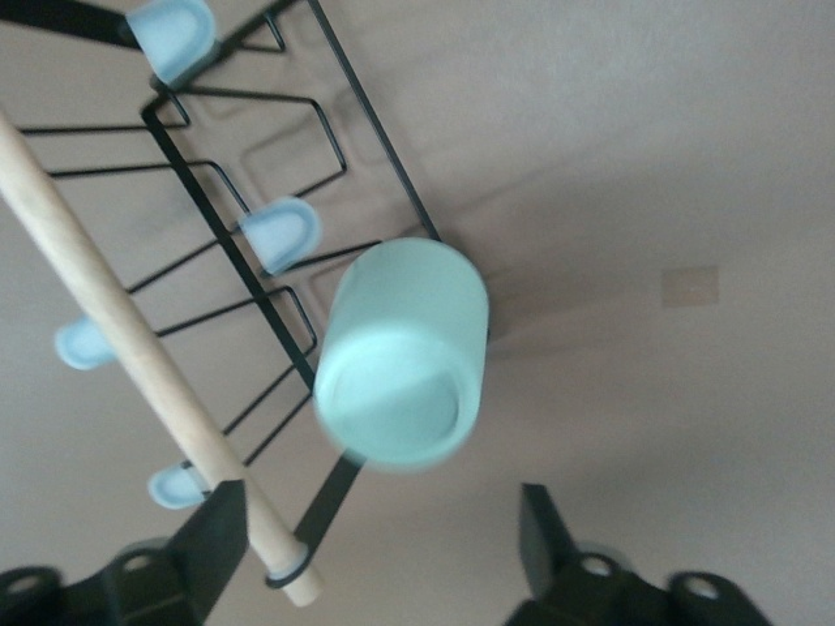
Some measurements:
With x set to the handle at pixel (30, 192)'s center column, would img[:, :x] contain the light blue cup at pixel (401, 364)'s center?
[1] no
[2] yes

1

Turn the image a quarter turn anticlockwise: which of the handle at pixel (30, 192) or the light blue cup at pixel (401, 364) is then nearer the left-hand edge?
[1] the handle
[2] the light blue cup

1

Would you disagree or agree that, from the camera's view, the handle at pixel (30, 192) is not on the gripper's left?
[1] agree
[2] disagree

2

